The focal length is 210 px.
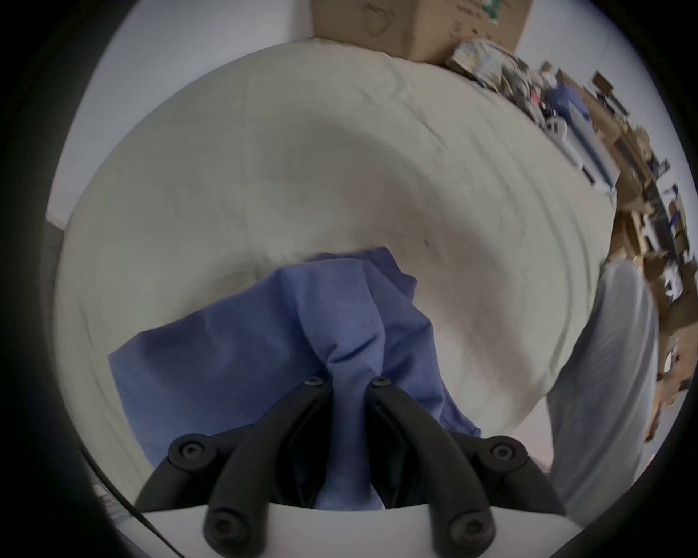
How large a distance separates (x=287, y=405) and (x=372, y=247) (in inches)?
4.92

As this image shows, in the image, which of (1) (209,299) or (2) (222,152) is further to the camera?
(2) (222,152)

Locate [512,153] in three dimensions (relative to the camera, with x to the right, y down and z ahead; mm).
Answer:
(232, -180, 195)

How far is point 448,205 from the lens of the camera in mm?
168

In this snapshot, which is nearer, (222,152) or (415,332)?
(415,332)

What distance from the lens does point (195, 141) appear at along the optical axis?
0.688 feet

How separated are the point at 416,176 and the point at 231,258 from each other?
0.18 metres

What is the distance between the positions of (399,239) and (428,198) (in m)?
0.05

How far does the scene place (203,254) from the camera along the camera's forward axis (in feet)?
0.52

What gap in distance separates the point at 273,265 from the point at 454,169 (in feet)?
0.67

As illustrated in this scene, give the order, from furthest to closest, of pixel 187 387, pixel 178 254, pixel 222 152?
pixel 222 152 → pixel 178 254 → pixel 187 387

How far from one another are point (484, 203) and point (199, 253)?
0.920 feet

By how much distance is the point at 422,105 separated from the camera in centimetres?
21.5

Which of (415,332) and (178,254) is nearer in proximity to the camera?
(415,332)

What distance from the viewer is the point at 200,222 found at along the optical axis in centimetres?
16.7

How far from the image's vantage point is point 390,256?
158 mm

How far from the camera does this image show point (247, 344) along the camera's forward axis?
12.3cm

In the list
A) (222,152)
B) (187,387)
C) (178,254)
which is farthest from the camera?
(222,152)

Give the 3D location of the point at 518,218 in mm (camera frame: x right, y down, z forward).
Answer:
(182, -67, 167)

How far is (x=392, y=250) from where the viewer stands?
0.16 m

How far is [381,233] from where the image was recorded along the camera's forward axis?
0.16 meters

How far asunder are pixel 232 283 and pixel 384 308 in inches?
4.78

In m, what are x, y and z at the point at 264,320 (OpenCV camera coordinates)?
(-0.055, 0.026, 0.125)
